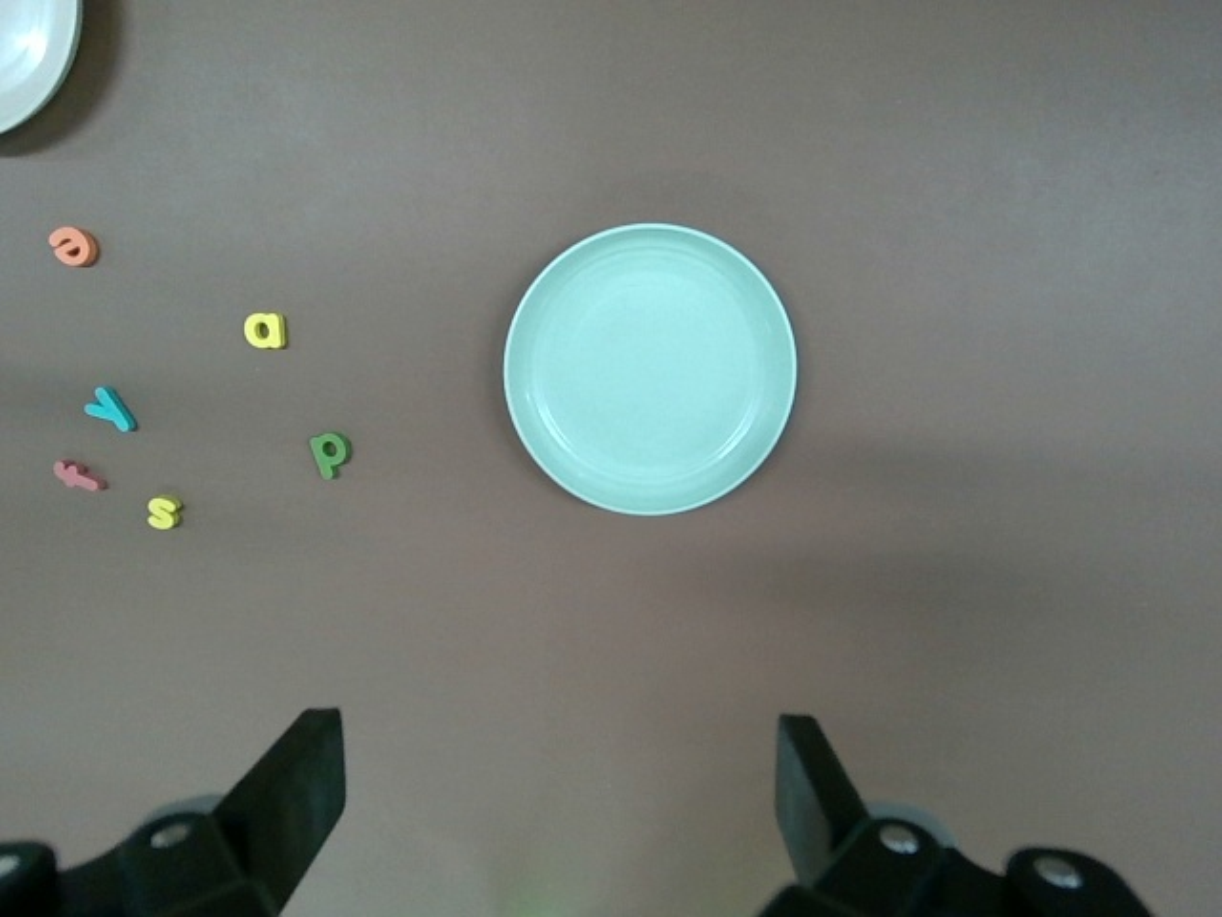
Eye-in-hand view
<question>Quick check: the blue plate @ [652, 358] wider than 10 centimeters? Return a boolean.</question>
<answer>True</answer>
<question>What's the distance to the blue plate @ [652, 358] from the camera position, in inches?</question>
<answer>Approx. 20.4 inches</answer>
